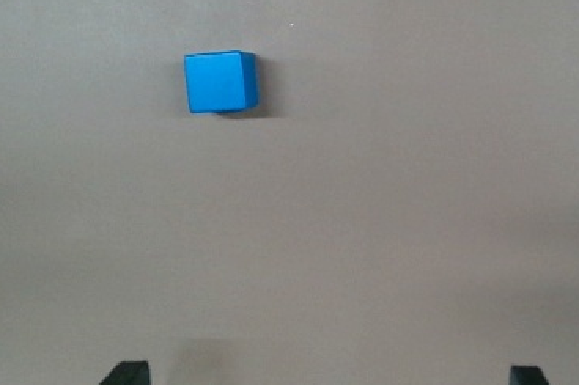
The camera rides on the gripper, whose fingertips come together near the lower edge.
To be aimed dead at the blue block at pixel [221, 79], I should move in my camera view up.
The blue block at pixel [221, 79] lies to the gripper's left.
